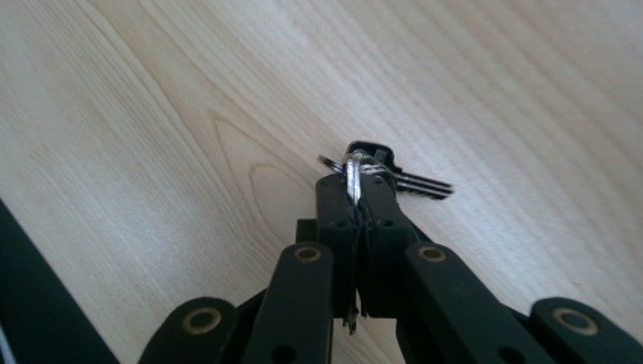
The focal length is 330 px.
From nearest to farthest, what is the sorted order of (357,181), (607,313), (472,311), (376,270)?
(472,311) → (376,270) → (357,181) → (607,313)

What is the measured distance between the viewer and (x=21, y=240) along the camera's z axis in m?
0.148

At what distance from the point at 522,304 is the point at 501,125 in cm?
7.5

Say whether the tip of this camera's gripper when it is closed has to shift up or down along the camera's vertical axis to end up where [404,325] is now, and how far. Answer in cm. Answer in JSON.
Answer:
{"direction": "down", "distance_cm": 2.6}

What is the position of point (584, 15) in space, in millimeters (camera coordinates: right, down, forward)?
(115, -72, 143)

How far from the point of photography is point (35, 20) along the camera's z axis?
157 millimetres

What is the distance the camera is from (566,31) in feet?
0.469

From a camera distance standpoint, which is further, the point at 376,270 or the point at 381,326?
the point at 381,326

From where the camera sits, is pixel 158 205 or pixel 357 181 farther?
pixel 158 205

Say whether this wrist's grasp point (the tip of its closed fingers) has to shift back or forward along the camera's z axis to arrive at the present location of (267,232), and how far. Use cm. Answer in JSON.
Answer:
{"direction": "forward", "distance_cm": 3.1}

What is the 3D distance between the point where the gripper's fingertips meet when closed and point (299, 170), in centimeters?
3.8

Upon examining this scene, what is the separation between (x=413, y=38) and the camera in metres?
0.146

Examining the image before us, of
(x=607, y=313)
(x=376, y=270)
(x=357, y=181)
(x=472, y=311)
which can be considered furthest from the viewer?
(x=607, y=313)

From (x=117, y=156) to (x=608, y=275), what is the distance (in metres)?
0.217

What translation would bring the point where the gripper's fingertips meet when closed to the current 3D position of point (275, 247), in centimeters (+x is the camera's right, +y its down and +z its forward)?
(-2.9, 2.2, 3.0)

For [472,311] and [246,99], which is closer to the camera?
[472,311]

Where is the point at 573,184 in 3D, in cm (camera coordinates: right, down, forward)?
(10.7, 0.1, 13.8)

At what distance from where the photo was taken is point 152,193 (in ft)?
0.483

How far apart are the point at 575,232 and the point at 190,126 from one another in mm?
172

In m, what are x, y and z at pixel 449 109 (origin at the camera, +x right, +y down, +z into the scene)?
(0.056, -0.031, 0.143)

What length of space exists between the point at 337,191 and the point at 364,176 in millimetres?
15

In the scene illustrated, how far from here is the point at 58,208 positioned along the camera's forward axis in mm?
149

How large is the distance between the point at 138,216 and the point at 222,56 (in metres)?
0.081

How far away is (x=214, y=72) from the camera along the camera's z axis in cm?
15.0

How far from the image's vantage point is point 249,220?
5.66 inches

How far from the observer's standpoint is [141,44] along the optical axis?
0.153m

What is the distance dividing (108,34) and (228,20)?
58 millimetres
